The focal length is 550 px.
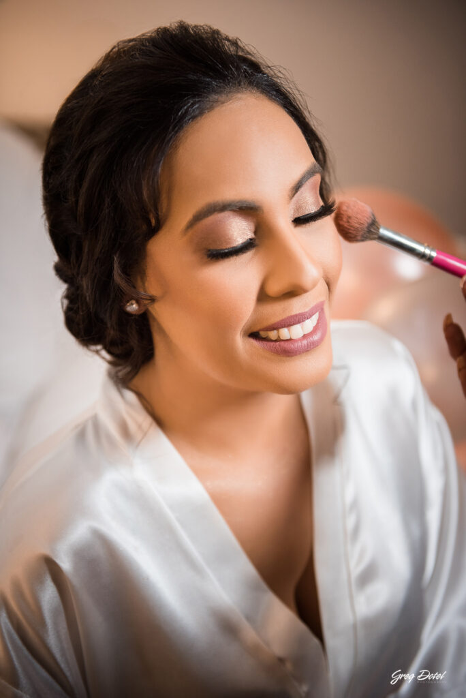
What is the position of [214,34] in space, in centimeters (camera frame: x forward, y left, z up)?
(52, 2, 30)

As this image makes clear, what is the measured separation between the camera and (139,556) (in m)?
0.58

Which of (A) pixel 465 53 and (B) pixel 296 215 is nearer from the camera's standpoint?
(B) pixel 296 215

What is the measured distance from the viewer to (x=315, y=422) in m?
0.72

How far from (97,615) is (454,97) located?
1198 millimetres

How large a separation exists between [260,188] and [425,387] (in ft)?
2.11

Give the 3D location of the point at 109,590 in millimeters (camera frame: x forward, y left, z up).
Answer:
(580, 130, -254)

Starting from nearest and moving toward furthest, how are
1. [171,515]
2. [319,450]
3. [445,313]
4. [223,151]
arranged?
[223,151]
[171,515]
[319,450]
[445,313]

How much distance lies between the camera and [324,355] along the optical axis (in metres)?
0.53

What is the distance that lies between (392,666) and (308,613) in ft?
0.41

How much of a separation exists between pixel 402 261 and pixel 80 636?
80cm

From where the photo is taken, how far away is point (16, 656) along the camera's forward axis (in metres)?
0.55

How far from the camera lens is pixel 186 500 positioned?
61cm

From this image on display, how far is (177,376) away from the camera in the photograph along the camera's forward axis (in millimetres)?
604

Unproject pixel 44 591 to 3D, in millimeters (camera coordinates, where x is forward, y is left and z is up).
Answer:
(550, 188, -241)

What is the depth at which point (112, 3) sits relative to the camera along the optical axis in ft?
1.86

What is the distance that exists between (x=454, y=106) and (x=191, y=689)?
47.7 inches

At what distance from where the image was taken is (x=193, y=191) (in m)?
0.46

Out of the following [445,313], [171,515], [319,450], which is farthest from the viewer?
[445,313]

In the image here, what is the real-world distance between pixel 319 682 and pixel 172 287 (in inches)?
20.2

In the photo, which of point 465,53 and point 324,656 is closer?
point 324,656

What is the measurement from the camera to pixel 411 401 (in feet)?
2.55

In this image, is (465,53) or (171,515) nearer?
(171,515)
